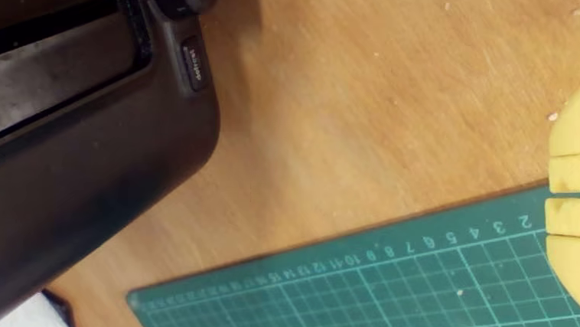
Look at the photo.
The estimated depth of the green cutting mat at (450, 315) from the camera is 382 mm.
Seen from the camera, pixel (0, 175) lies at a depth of 224 mm.
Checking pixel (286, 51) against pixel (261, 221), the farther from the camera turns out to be pixel (261, 221).
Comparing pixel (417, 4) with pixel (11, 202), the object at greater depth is pixel (417, 4).
